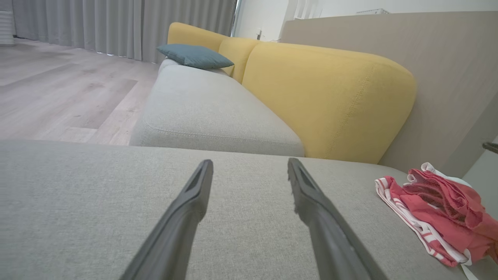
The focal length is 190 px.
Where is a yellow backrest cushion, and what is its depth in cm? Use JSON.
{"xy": [337, 92], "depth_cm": 62.7}
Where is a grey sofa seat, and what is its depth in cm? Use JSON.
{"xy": [88, 193], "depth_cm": 21.9}
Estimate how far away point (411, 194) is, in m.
0.35
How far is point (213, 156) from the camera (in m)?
0.38
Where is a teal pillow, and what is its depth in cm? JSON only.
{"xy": [196, 56], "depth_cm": 145.2}
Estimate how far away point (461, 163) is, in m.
0.61
